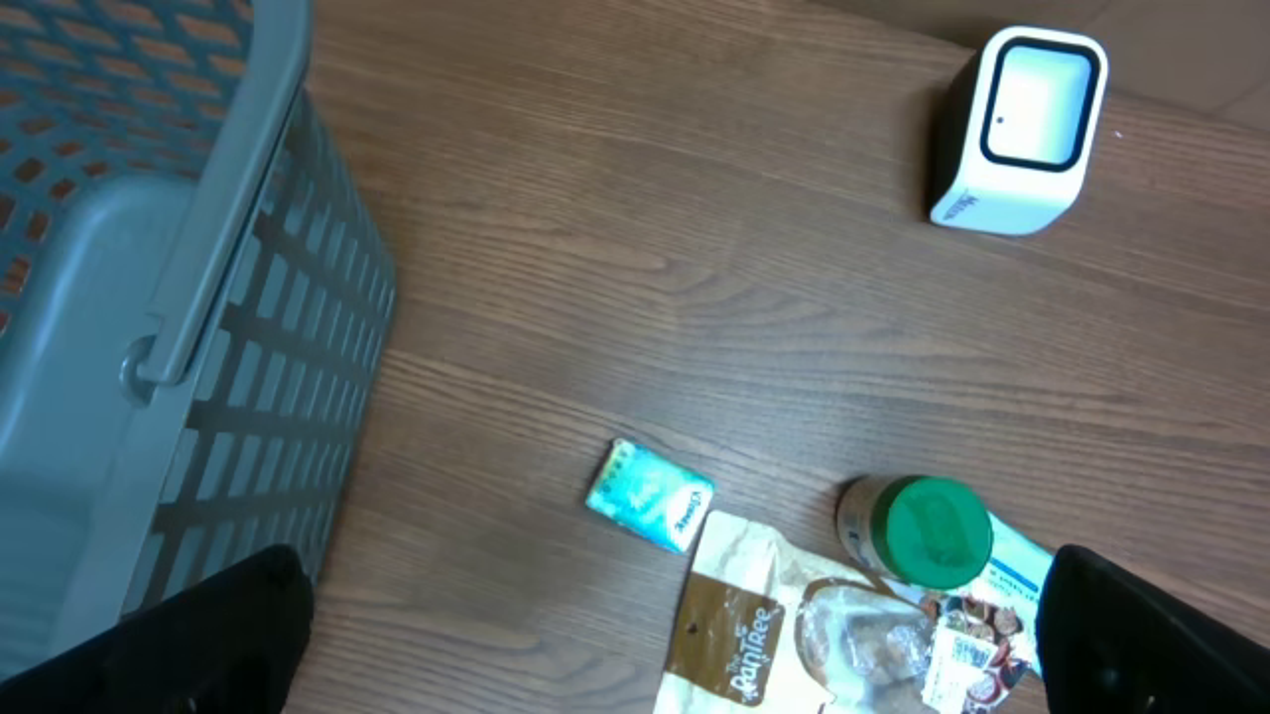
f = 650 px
Where is the barcode located with respect to the camera? Answer as x, y, z in millimeters, with axes x right, y up, z backward.
=> (214, -188, -406)
Locate the green lid in 3D relative to the camera. Output x, y, z in millimeters, where the axes are x right, y up, z backward.
=> (174, -99, -377)
Determine the 3D coordinates of the mint-green packet in the camera frame, defined as x right, y up, z backward, and express them in millimeters.
=> (9, -89, -424)
Estimate the camera-relative 3D coordinates of the brown label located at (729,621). Units: millimeters. Axes: x right, y up, z backward.
=> (61, -173, -422)
